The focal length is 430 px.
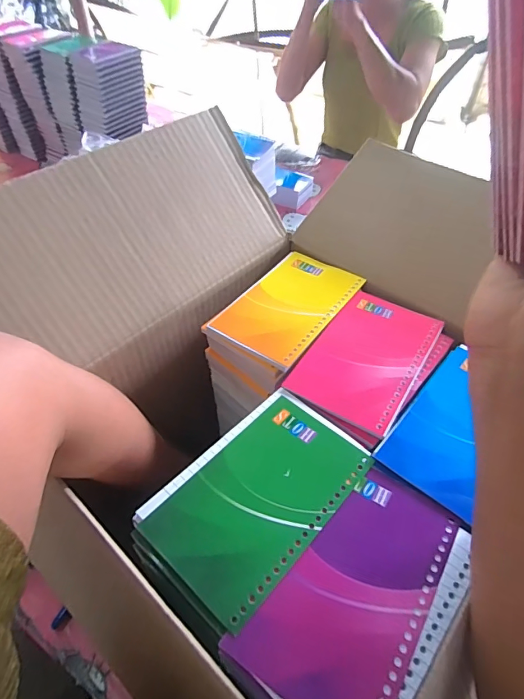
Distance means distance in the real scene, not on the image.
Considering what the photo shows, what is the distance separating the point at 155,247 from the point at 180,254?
0.073 ft

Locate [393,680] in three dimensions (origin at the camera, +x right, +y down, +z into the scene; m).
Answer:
(0.061, 0.154, 0.199)

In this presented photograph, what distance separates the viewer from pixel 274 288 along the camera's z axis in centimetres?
38.9

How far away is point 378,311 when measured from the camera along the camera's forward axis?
0.37 meters

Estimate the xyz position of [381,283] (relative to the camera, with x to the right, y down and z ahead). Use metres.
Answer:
(0.112, -0.062, 0.402)

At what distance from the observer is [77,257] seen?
32.9cm

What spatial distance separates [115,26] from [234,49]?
2.251 ft

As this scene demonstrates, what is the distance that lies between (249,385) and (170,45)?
2246 millimetres

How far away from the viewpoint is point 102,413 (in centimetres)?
25.6

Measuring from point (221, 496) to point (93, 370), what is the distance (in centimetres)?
14.3

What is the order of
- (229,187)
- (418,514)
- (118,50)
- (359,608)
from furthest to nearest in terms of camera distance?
(118,50), (229,187), (418,514), (359,608)

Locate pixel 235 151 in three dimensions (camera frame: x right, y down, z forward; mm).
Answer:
(-25, -191, 414)

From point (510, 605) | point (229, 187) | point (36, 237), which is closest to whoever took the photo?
point (510, 605)

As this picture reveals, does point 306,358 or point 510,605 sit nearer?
point 510,605

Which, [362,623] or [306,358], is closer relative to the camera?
[362,623]

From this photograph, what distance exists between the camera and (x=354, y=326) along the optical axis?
14.24 inches

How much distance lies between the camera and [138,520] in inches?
9.88

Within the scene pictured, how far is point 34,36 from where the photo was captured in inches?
37.69

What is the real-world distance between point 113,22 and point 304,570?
258.6cm

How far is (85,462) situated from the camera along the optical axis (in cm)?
25.7

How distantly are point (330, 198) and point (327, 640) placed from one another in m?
0.37

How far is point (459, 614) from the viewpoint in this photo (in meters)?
0.22

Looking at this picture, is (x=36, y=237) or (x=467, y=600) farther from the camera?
(x=36, y=237)
